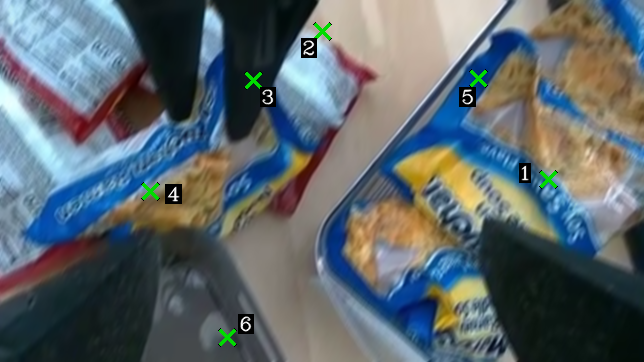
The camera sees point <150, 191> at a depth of 23.1 cm.
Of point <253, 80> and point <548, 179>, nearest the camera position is point <253, 80>.
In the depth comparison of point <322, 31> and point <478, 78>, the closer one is point <478, 78>.
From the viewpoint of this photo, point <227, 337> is 29.1 cm away.
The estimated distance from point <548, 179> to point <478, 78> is 6.6 cm.
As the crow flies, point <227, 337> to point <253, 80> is 16.4 cm.
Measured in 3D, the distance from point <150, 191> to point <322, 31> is 19.3 cm.
